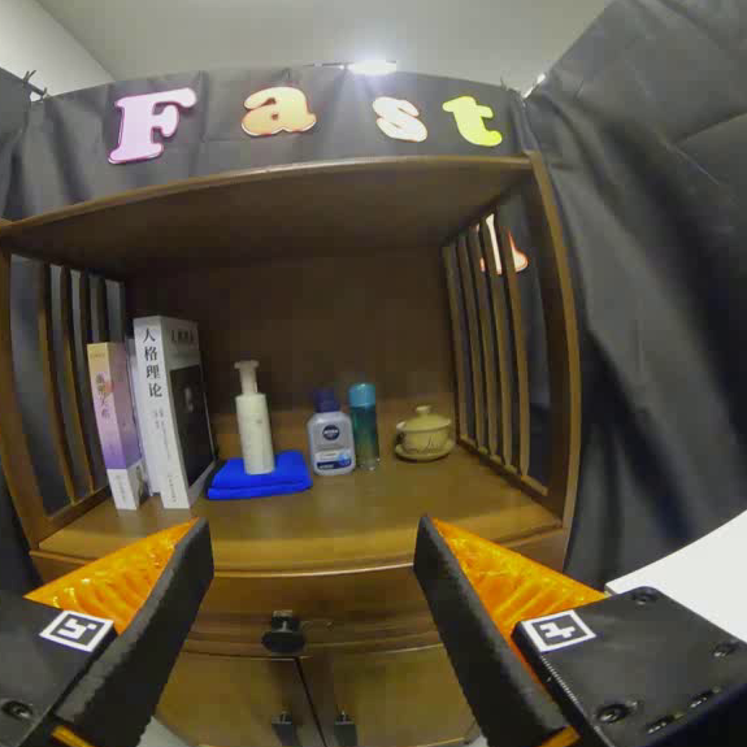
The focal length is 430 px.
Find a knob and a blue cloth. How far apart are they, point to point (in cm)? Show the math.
Knob: at (281, 641), depth ≈ 29.5 cm
Blue cloth: at (235, 485), depth ≈ 50.9 cm
Gap in the image plane ≈ 12.6 cm
Depth gap = 50.9 − 29.5 = 21.4 cm
Total distance = √(gap in the image plane² + depth gap²) = √(12.6² + 21.4²) = 24.8 cm
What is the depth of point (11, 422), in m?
0.35
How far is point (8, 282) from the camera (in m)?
0.37
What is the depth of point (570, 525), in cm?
32.2
